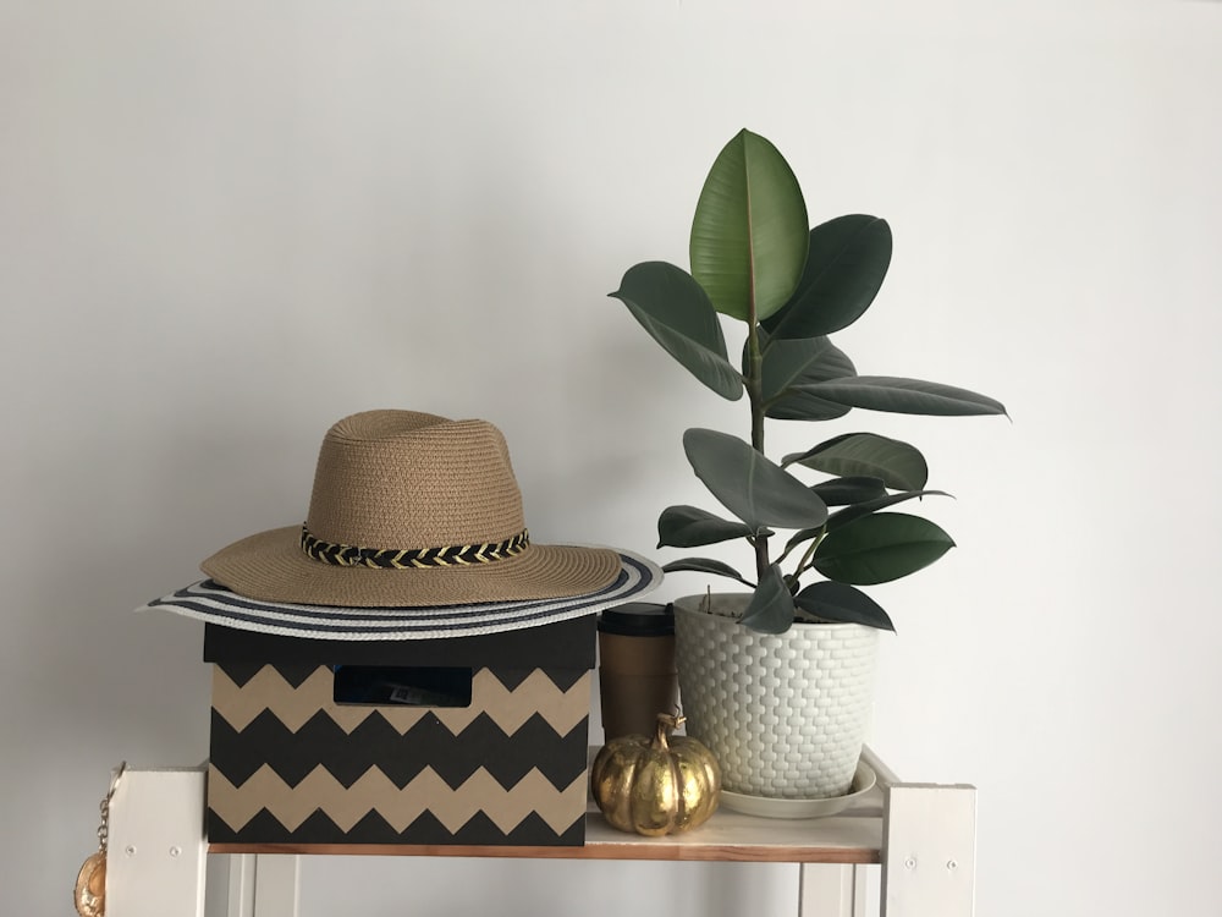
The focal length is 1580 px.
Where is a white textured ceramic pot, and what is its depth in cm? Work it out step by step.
Location: (775, 698)
Endpoints: (675, 615), (856, 764)
Size in pixels = √((856 - 675)² + (764 - 615)²) = 234 px
Actual size ≈ 19.5 cm
Depth = focal length × actual size / size in pixels = 1580 × 19.5 / 234 = 131.7 cm
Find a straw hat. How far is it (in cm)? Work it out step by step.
Location: (412, 539)
Endpoints: (148, 605), (658, 572)
Size in pixels = √((658 - 148)² + (605 - 572)²) = 511 px
Actual size ≈ 41.2 cm
Depth = focal length × actual size / size in pixels = 1580 × 41.2 / 511 = 127.4 cm
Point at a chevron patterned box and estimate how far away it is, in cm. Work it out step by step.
Location: (398, 740)
Endpoints: (212, 743), (585, 732)
Size in pixels = √((585 - 212)² + (743 - 732)²) = 373 px
Actual size ≈ 29.4 cm
Depth = focal length × actual size / size in pixels = 1580 × 29.4 / 373 = 124.5 cm
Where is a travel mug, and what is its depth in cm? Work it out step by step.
Location: (637, 668)
Endpoints: (632, 734), (640, 602)
Size in pixels = √((640 - 632)² + (734 - 602)²) = 132 px
Actual size ≈ 11.8 cm
Depth = focal length × actual size / size in pixels = 1580 × 11.8 / 132 = 141.2 cm
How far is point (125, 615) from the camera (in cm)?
160.4
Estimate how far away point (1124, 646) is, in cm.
162.7
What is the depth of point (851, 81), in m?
1.610
